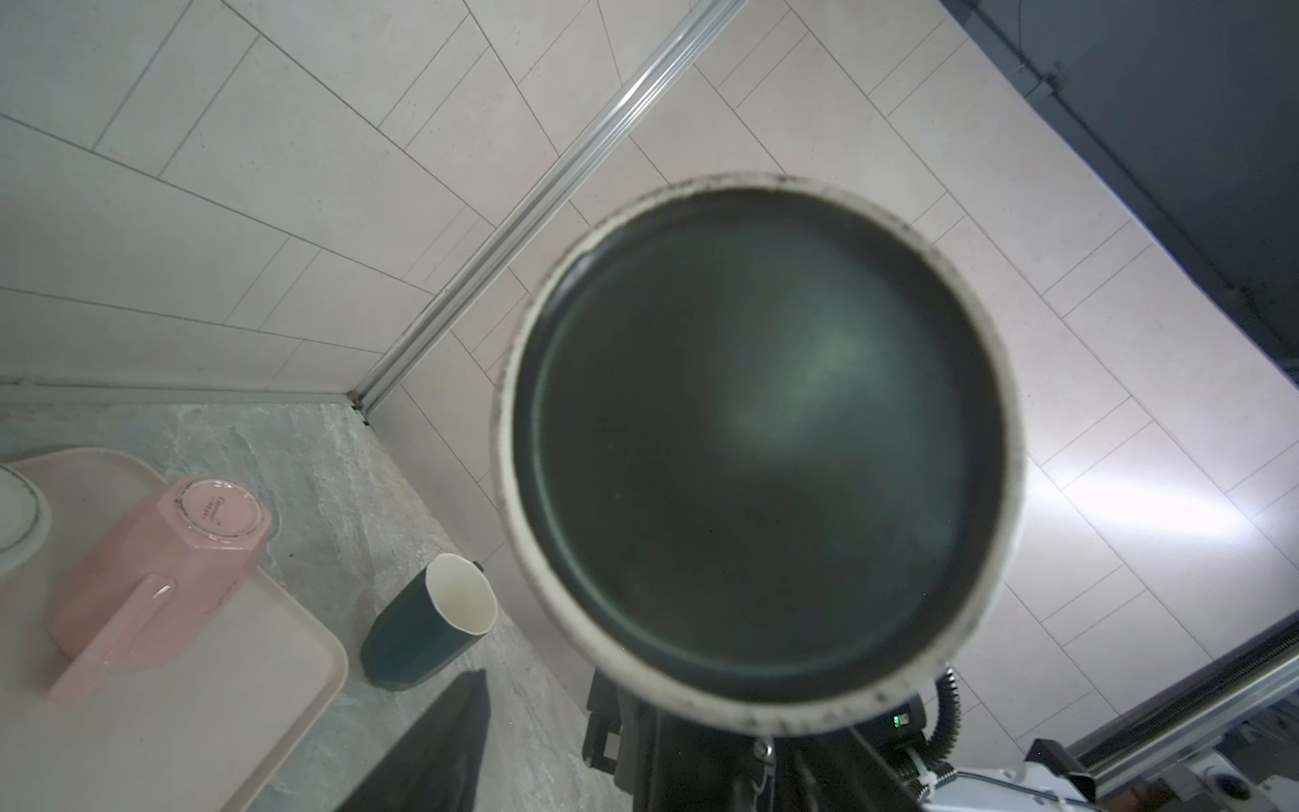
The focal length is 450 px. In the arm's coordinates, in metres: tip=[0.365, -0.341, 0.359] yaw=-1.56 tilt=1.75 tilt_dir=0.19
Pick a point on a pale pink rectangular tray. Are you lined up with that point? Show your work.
Pale pink rectangular tray: at (183, 734)
Going straight down, the gripper lands: below the picture
Offset right in the picture ≈ -0.082 m
Offset up in the picture ≈ 0.169 m
Picture right, in the arm's axes = (cos(yaw), sin(yaw)) = (cos(-1.56), sin(-1.56)) = (0.011, -1.000)
Picture up, in the arm's axes = (-sin(yaw), cos(yaw)) = (1.000, 0.011)
Move = offset right × picture right + offset up × picture up = -0.082 × (0.011, -1.000) + 0.169 × (1.000, 0.011) = (0.168, 0.084) m
New position = tip + move = (0.365, -0.341) + (0.168, 0.084) = (0.533, -0.257) m
Length of the move = √(0.168² + 0.084²) = 0.188 m
Lined up (within 0.02 m)? 0.188 ≥ 0.02, so no
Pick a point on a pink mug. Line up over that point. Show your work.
Pink mug: at (160, 573)
Going straight down, the gripper lands: below the picture
Offset right in the picture ≈ -0.154 m
Offset up in the picture ≈ 0.171 m
Picture right, in the arm's axes = (cos(yaw), sin(yaw)) = (cos(-1.56), sin(-1.56)) = (0.011, -1.000)
Picture up, in the arm's axes = (-sin(yaw), cos(yaw)) = (1.000, 0.011)
Move = offset right × picture right + offset up × picture up = -0.154 × (0.011, -1.000) + 0.171 × (1.000, 0.011) = (0.169, 0.156) m
New position = tip + move = (0.365, -0.341) + (0.169, 0.156) = (0.534, -0.185) m
Length of the move = √(0.169² + 0.156²) = 0.230 m
Lined up before moving (within 0.02 m)? 0.230 ≥ 0.02, so no
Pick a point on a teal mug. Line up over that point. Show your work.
Teal mug: at (440, 613)
Going straight down, the gripper lands: below the picture
Offset right in the picture ≈ -0.002 m
Offset up in the picture ≈ 0.267 m
Picture right, in the arm's axes = (cos(yaw), sin(yaw)) = (cos(-1.56), sin(-1.56)) = (0.011, -1.000)
Picture up, in the arm's axes = (-sin(yaw), cos(yaw)) = (1.000, 0.011)
Move = offset right × picture right + offset up × picture up = -0.002 × (0.011, -1.000) + 0.267 × (1.000, 0.011) = (0.267, 0.005) m
New position = tip + move = (0.365, -0.341) + (0.267, 0.005) = (0.632, -0.336) m
Length of the move = √(0.267² + 0.005²) = 0.267 m
Lined up before moving (within 0.02 m)? 0.267 ≥ 0.02, so no
